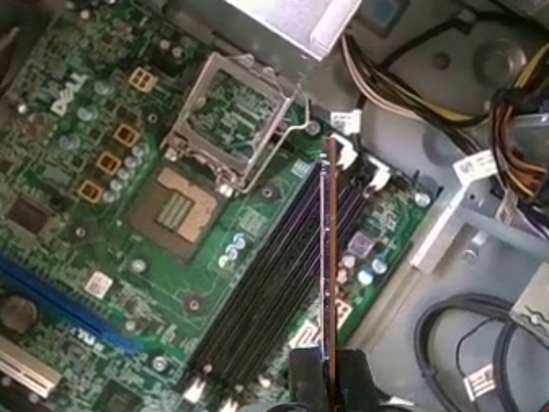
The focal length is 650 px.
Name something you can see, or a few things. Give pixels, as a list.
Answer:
- ram [325,255]

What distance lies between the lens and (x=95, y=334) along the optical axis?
1.168ft

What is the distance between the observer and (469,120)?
1.115 ft

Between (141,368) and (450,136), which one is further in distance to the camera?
(141,368)

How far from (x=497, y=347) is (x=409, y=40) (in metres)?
0.174

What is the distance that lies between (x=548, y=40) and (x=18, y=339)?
33.4 centimetres

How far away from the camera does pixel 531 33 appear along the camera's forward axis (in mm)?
346

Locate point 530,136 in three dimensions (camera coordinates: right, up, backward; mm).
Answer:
(123, 33, -306)

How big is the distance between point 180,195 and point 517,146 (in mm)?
180

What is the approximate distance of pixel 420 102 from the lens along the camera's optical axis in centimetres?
34.7

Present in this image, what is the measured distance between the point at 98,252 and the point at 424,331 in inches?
7.42

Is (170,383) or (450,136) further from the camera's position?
(170,383)

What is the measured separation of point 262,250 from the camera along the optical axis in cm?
35.2

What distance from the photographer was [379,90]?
0.342 meters

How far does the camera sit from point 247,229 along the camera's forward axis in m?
0.357

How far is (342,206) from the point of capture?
13.71 inches

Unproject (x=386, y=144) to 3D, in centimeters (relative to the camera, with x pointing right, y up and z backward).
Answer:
(6.3, 3.4, -35.9)
